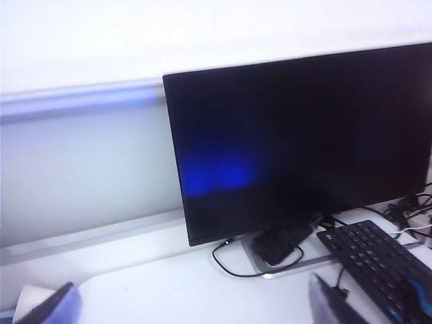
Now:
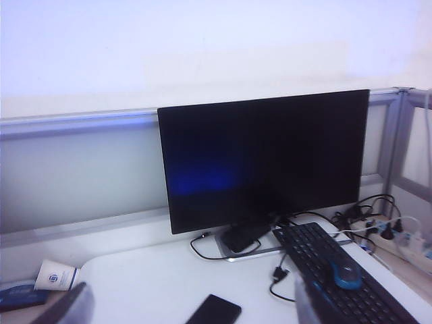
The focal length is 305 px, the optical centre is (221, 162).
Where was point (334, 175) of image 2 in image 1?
[398, 160]
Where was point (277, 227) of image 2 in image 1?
[321, 228]
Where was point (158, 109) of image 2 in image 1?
[164, 77]
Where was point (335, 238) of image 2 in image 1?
[398, 240]
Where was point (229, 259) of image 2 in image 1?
[266, 275]
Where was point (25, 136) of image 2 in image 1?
out of view
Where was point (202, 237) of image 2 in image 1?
[226, 244]
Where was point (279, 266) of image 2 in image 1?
[337, 286]
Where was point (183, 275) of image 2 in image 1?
[207, 301]
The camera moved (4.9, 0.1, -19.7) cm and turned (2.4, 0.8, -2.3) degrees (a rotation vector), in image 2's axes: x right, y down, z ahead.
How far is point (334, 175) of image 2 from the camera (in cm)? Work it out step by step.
Match in image 1: (398, 160)
Lens distortion: small
Without the rotation = (398, 160) rotated by (-2.4, -0.8, 2.3) degrees = (392, 180)
Disparity in x = 392 - 334 = 58 px
Pixels from centre = 392 - 221 = 171 px
Depth = (focal length × move right - pixels from centre × move ahead) / disparity = (305 × 4.9 - 171 × (-19.7)) / 58 = (1494.5 - (-3368.7)) / 58 = 4863.2 / 58 = 83.8 cm
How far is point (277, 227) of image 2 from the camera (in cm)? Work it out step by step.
Match in image 1: (321, 228)
Lens distortion: small
Without the rotation = (321, 228) rotated by (-2.4, -0.8, 2.3) degrees = (314, 245)
Disparity in x = 314 - 277 = 37 px
Pixels from centre = 314 - 221 = 93 px
Depth = (focal length × move right - pixels from centre × move ahead) / disparity = (305 × 4.9 - 93 × (-19.7)) / 37 = (1494.5 - (-1832.1)) / 37 = 3326.6 / 37 = 89.9 cm
